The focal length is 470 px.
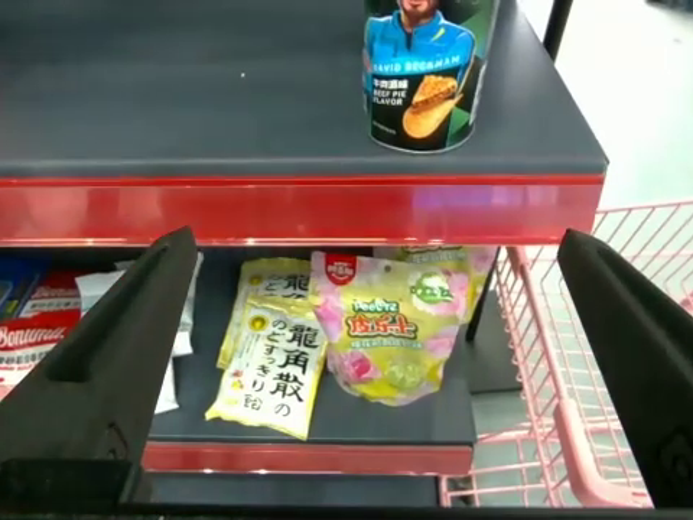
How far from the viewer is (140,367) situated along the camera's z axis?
0.307 ft

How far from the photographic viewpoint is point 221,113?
12.06 inches

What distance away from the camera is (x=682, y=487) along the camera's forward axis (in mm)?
81

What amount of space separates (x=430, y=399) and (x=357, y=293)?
0.192 m

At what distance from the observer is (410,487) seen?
2.911 feet

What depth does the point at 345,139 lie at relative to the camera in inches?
10.98

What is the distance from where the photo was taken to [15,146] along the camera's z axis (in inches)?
11.45

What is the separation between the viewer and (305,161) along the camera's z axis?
0.872 feet

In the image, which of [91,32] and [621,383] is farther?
[91,32]

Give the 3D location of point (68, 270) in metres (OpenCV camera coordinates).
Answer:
(-0.451, 0.018, 0.767)

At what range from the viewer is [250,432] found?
1.921ft

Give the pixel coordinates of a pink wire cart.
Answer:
(687, 289)

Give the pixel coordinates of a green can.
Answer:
[428, 72]

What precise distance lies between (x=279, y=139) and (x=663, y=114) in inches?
87.11

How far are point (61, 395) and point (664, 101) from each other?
2488 millimetres

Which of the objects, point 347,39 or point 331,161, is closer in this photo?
point 331,161

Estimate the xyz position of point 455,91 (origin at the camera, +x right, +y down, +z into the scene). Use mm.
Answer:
(55, -85, 242)

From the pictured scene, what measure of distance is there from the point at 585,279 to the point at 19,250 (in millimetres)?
873

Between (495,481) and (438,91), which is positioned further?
(495,481)
